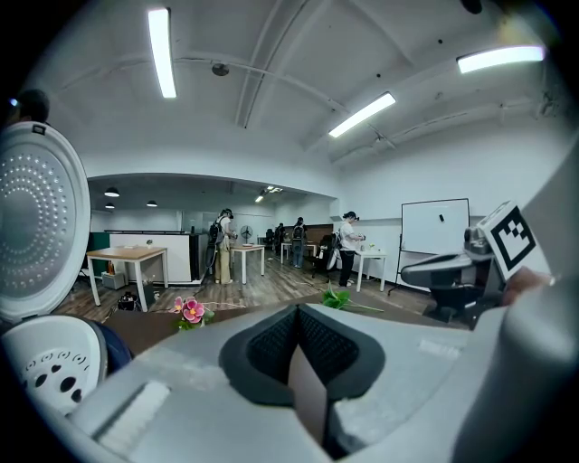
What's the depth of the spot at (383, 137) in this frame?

I'd estimate 189 cm.

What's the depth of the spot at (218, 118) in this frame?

I'd estimate 206 cm.

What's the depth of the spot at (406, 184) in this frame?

I'd estimate 209 cm.

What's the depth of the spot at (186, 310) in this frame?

I'd estimate 28 cm.

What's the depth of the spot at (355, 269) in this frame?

I'd estimate 335 cm.

